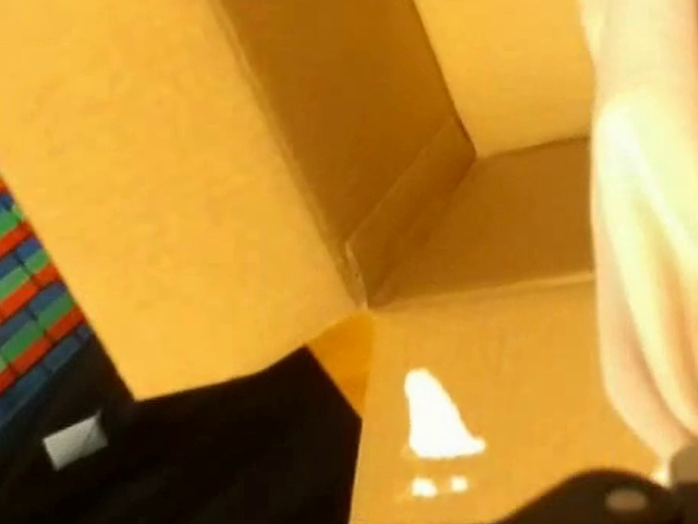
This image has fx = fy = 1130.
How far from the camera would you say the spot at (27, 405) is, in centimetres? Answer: 96.8 centimetres
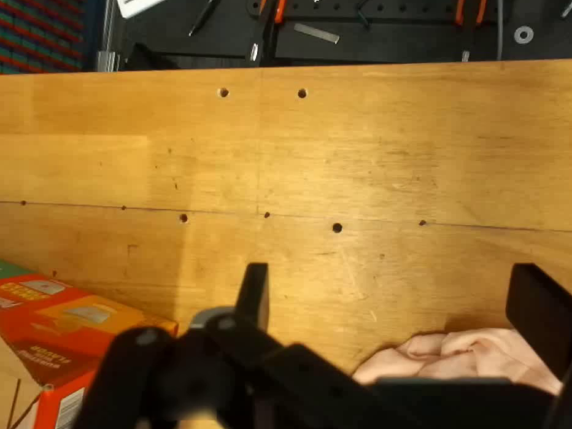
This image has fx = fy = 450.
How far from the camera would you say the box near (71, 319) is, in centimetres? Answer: 42.0 centimetres
